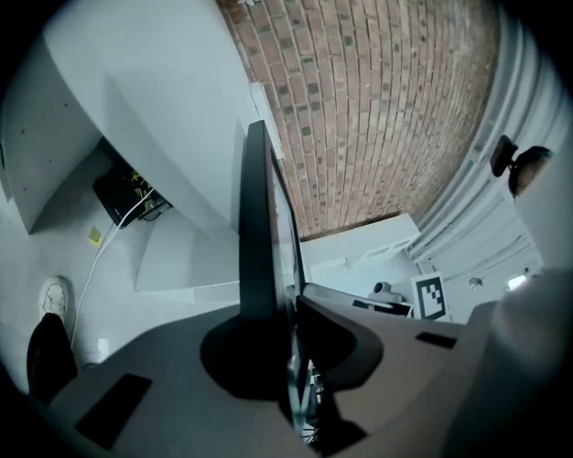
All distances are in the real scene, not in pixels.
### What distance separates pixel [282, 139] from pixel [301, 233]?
87.5 cm.

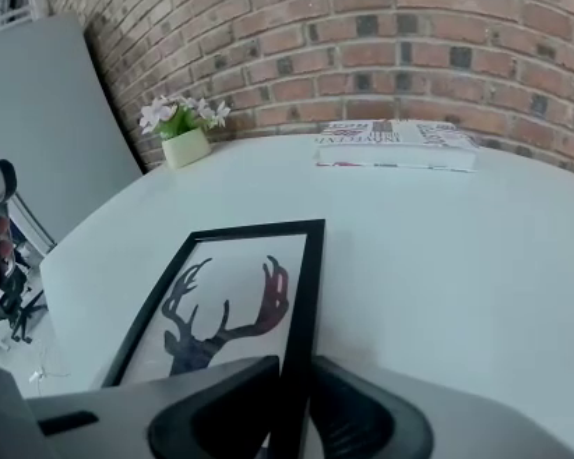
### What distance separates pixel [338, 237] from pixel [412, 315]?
10.1 cm.

